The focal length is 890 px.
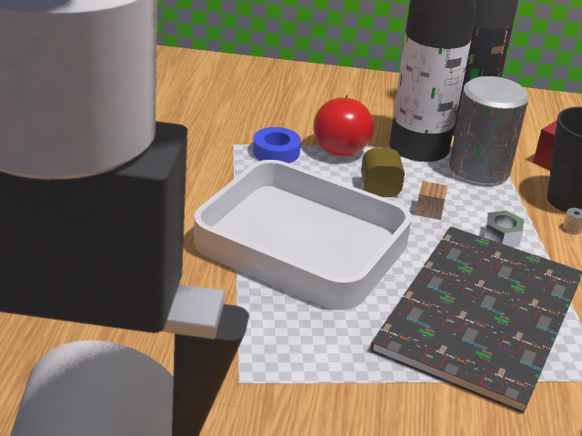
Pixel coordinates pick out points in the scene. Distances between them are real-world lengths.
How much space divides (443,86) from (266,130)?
0.718ft

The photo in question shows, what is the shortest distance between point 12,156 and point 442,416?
56.5 cm

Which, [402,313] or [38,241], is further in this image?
[402,313]

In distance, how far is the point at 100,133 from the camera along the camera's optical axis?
26.0 centimetres

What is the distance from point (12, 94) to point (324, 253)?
0.68 m

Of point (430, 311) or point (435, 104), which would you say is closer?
point (430, 311)

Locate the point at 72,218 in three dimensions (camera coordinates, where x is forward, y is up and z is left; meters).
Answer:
(0.282, 0.000, 0.070)

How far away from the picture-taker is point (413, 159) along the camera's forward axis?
3.554ft

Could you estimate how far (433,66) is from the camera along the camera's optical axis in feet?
3.31

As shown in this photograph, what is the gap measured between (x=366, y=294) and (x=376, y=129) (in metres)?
0.34

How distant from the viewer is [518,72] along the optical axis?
4.640ft

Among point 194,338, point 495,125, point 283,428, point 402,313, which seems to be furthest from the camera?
point 495,125

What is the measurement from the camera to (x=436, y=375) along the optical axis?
78.5 centimetres

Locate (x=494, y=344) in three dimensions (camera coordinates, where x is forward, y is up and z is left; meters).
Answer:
(0.807, -0.116, -0.185)

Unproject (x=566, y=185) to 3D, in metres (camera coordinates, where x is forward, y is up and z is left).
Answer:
(0.992, 0.036, -0.308)

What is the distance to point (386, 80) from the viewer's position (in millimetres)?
1259

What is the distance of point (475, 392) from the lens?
772mm

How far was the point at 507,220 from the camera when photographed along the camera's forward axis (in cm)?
96.6

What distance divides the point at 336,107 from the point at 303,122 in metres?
0.11

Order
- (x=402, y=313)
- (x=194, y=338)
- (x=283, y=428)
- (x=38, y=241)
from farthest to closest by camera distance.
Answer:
(x=402, y=313), (x=283, y=428), (x=194, y=338), (x=38, y=241)

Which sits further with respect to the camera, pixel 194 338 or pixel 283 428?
pixel 283 428

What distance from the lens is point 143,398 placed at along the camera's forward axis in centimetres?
38.7

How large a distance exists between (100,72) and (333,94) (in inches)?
38.59
